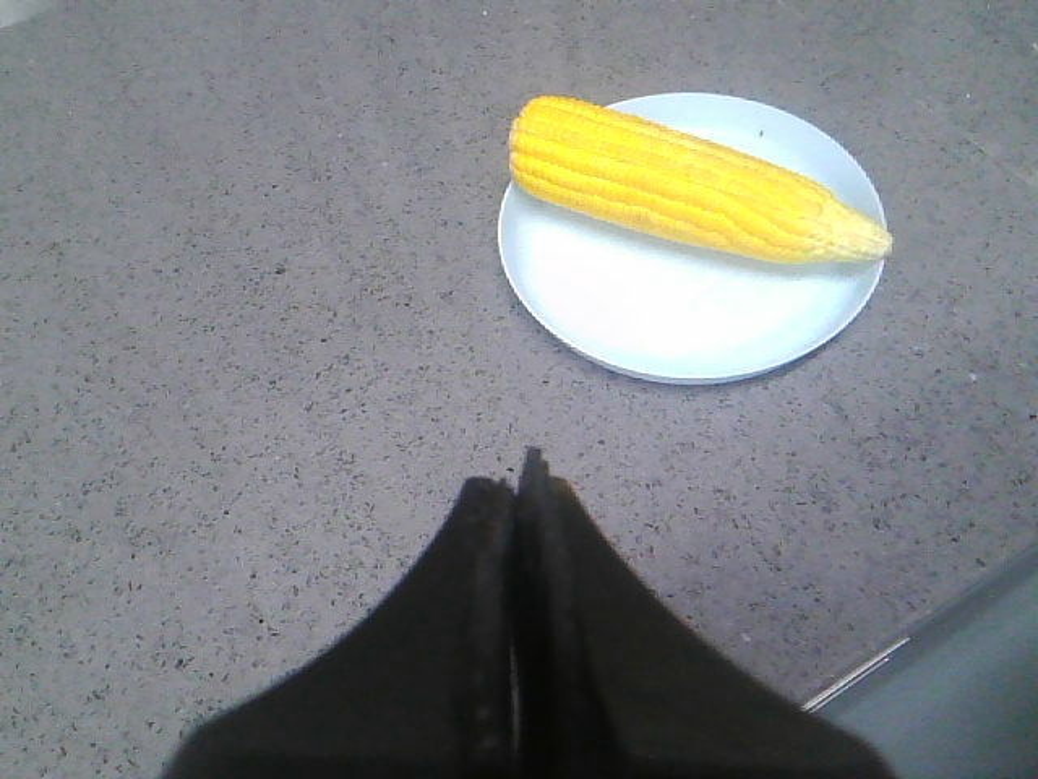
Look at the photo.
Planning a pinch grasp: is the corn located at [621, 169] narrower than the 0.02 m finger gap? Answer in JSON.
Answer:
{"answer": false}
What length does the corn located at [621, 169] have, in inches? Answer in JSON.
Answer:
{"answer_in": 7.0}
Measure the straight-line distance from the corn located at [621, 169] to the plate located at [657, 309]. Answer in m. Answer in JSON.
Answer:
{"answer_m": 0.067}
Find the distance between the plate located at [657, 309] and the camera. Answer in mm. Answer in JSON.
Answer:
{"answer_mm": 379}
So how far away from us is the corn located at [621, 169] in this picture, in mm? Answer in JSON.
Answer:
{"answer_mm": 368}
